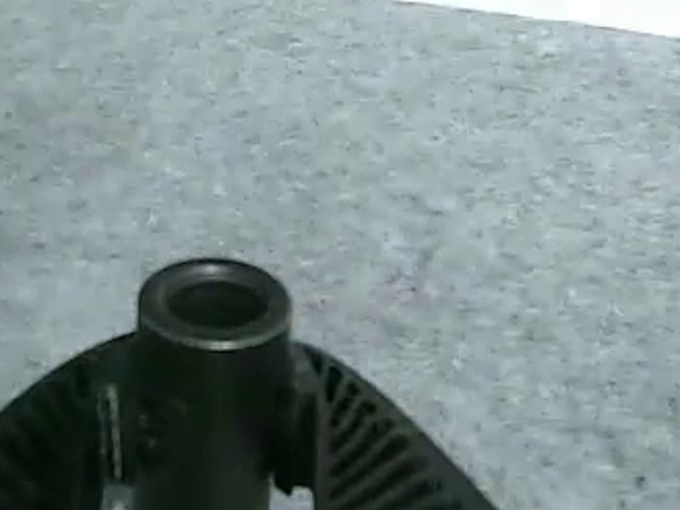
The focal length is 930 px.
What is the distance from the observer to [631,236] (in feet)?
1.018

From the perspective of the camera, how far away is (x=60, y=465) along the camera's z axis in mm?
99

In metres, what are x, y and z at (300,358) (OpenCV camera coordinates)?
(-0.005, 0.014, 0.124)

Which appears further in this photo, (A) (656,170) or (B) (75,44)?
(B) (75,44)

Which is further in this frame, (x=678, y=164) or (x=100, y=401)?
(x=678, y=164)

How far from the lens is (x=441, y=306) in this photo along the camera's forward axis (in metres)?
0.285

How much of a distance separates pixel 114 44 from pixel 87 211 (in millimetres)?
126

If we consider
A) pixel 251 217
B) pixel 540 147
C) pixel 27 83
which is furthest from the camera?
pixel 27 83

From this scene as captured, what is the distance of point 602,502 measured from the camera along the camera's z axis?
0.233 metres

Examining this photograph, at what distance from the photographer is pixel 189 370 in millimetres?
109

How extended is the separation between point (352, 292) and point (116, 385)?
0.177 m

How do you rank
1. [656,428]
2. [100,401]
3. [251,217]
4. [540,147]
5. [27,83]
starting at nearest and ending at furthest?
[100,401], [656,428], [251,217], [540,147], [27,83]

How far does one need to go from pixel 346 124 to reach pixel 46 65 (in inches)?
5.64

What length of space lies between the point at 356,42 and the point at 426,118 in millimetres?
69

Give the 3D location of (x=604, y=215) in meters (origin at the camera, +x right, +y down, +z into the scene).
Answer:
(0.087, -0.013, 0.318)

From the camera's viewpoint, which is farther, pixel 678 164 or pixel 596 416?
pixel 678 164

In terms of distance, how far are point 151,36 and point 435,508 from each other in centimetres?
36.2

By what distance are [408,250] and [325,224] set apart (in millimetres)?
30

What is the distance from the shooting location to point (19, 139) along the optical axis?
1.168ft

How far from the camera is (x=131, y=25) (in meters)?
0.431

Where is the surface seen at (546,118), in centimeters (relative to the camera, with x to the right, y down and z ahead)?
(7.9, -5.3, 36.5)

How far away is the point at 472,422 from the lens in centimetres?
25.1

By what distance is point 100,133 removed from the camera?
0.359 m
